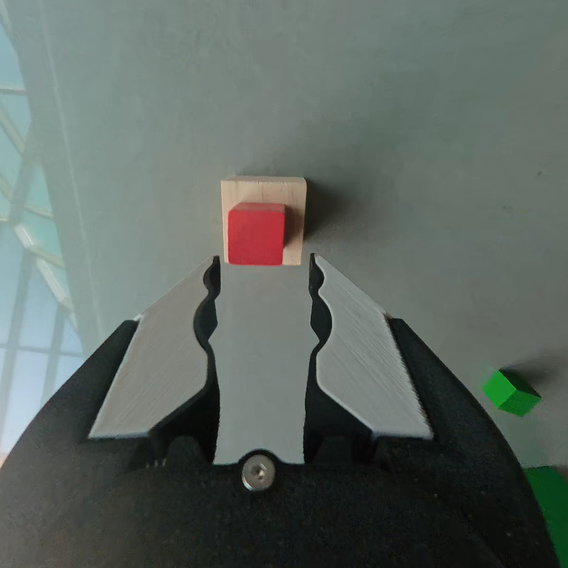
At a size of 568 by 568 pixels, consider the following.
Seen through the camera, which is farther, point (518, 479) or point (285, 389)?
point (285, 389)

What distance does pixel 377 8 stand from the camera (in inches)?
7.00

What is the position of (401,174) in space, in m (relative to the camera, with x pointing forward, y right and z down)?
(0.214, 0.083, -0.077)

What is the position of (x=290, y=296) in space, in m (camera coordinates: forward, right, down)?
(0.254, 0.004, 0.011)

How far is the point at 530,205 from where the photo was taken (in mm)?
222

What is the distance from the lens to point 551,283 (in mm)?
245

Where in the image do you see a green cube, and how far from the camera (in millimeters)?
[511,395], 260 millimeters

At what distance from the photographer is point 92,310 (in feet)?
0.862

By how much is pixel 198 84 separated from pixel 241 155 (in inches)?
2.00

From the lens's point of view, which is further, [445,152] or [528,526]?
[445,152]

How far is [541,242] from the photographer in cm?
23.2

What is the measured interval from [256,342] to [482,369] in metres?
0.213

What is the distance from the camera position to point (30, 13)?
17.7 centimetres

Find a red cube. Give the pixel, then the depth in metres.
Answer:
(255, 238), 0.152 metres

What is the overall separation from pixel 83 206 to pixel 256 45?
172 mm

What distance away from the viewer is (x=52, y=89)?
0.193 meters

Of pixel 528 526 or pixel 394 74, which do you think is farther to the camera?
pixel 394 74

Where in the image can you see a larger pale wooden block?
(292, 205)

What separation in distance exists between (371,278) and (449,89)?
5.28 inches

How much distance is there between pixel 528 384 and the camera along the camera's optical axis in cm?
27.5
